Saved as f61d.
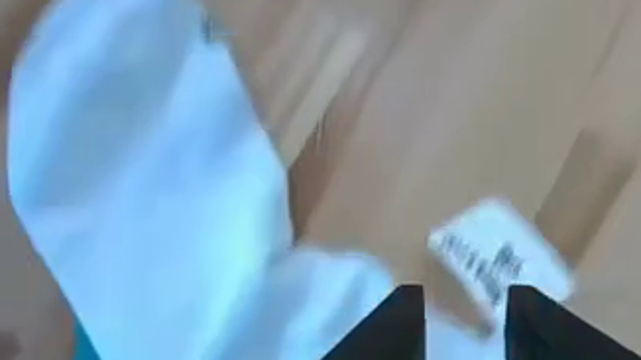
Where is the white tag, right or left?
right

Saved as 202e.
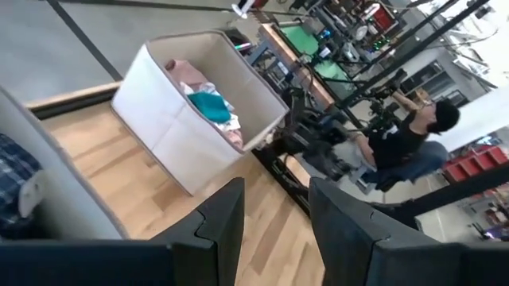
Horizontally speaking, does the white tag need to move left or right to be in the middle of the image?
right

